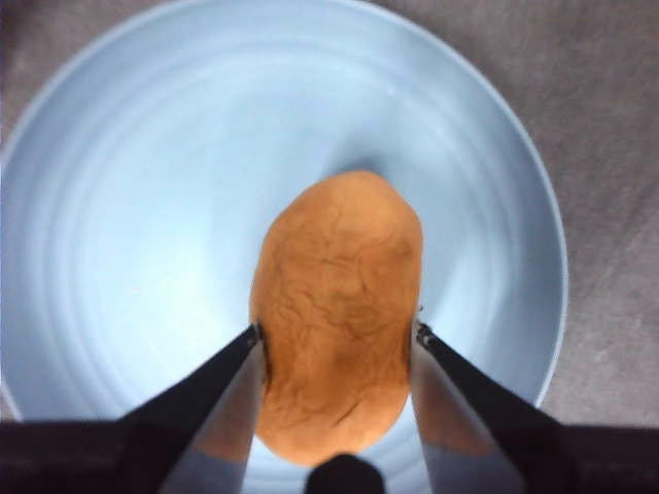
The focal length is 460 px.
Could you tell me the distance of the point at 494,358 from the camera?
17.4 centimetres

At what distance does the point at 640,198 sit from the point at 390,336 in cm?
12.5

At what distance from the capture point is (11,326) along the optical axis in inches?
6.60

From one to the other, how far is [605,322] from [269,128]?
0.151 m

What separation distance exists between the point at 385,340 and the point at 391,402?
1.7cm

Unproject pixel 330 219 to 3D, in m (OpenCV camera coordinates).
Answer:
(-0.002, -0.007, 0.125)

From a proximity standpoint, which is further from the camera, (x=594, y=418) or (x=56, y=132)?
(x=594, y=418)

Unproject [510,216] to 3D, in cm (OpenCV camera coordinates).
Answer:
(6.2, -1.0, 16.7)

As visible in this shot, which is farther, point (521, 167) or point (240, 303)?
point (240, 303)

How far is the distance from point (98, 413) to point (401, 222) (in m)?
0.139

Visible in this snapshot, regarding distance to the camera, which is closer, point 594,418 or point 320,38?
point 320,38

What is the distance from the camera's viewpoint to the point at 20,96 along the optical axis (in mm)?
183

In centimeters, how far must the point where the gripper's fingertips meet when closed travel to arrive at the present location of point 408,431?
7.3

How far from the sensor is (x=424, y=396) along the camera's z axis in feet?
0.365

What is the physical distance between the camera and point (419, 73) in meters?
0.161

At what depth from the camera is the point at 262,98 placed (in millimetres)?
174

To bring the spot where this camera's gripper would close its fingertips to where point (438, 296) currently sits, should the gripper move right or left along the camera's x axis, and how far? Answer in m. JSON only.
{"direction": "right", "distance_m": 0.039}

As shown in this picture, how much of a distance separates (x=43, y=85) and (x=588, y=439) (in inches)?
8.30

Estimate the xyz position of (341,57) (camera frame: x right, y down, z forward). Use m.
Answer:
(0.001, -0.067, 0.166)

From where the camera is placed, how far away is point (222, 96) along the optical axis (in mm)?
173

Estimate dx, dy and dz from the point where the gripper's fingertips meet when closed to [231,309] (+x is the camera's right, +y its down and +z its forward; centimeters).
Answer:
(-4.2, -0.1, 4.8)

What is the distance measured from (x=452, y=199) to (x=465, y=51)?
0.186ft

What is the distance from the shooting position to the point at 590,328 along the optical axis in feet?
0.603

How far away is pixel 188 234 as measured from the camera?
7.09 inches

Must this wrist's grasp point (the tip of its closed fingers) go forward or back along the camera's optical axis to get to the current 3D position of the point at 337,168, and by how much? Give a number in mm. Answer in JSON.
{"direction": "forward", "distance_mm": 43}
